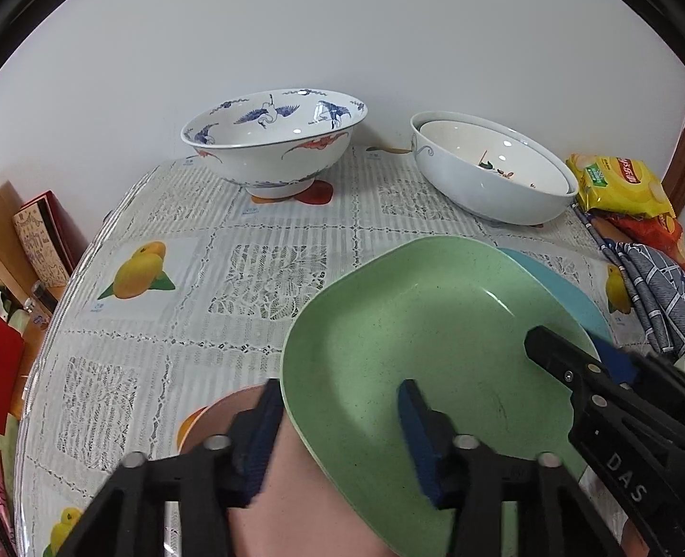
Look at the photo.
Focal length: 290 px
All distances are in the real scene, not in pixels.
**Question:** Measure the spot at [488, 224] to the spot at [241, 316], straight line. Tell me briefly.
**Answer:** Around 9.5 inches.

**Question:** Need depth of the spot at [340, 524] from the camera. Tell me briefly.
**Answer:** Maybe 4.1 inches.

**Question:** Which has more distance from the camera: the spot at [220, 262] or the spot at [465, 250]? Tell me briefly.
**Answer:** That would be the spot at [220, 262].

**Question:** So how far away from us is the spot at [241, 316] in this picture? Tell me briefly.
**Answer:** Estimated at 7.3 inches.

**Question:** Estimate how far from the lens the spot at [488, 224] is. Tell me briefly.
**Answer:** Approximately 10.5 inches.

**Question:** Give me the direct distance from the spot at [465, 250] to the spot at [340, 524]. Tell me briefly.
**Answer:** approx 6.1 inches

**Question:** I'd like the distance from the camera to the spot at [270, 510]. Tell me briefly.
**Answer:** Somewhere near 4.2 inches.

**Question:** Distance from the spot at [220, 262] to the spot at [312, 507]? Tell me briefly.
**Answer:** roughly 7.3 inches

